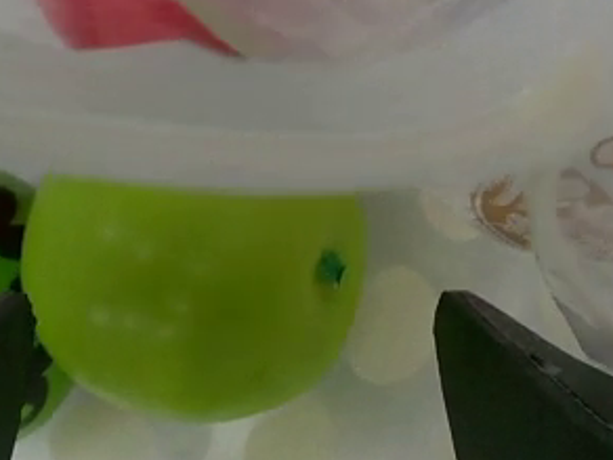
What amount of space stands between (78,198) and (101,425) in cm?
10.3

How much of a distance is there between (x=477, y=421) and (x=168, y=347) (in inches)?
2.72

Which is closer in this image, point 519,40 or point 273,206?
point 273,206

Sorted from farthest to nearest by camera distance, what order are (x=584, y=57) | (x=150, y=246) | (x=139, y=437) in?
1. (x=139, y=437)
2. (x=584, y=57)
3. (x=150, y=246)

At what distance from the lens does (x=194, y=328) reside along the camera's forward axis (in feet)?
0.559

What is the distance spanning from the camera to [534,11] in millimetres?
216

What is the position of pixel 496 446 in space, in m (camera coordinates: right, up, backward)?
(0.027, -0.031, -0.120)

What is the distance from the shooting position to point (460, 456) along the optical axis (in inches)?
5.49

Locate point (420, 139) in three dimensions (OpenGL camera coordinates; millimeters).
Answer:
(28, 23, -208)

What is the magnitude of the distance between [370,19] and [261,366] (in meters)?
0.097

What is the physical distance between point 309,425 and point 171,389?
63 millimetres

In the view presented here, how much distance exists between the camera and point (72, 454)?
0.255 meters

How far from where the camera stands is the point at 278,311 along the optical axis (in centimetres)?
17.8

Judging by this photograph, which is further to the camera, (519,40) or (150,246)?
(519,40)

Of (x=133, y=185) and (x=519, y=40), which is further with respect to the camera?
(x=519, y=40)

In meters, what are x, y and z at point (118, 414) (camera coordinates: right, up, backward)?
(-0.058, -0.056, -0.251)

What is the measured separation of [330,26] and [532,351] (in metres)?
0.125

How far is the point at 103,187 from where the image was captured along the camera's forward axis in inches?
6.88

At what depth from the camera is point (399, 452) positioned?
21.7 cm

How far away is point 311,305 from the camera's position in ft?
0.600

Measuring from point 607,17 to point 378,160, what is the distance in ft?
0.224

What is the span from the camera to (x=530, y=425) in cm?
10.7

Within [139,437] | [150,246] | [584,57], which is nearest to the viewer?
[150,246]
